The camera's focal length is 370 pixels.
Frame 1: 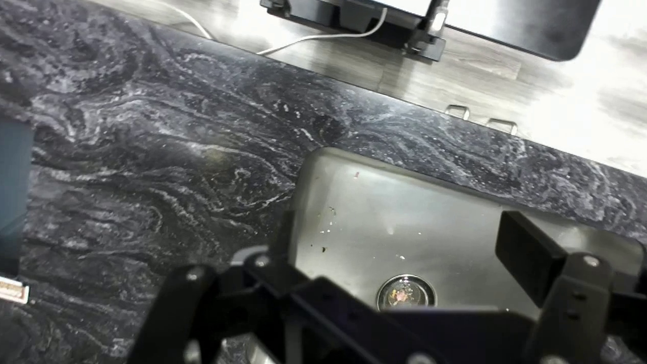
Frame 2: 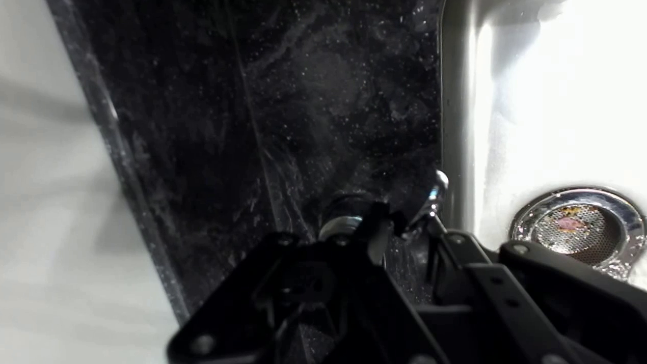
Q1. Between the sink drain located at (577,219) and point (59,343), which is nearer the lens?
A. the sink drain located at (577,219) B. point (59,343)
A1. B

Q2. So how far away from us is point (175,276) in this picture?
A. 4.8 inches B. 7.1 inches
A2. B

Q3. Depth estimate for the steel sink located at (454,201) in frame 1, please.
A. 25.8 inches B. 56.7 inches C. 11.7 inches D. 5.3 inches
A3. A

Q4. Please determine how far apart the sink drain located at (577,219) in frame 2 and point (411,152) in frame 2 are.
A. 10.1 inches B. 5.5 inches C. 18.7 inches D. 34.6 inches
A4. A

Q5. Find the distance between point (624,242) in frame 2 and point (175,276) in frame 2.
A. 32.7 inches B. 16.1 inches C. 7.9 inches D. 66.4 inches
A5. B

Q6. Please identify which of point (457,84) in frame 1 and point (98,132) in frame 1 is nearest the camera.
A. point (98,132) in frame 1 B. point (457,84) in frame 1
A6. A

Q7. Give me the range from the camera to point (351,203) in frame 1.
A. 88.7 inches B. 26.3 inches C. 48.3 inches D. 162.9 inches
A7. B

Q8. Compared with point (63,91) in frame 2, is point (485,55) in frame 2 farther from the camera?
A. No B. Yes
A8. B

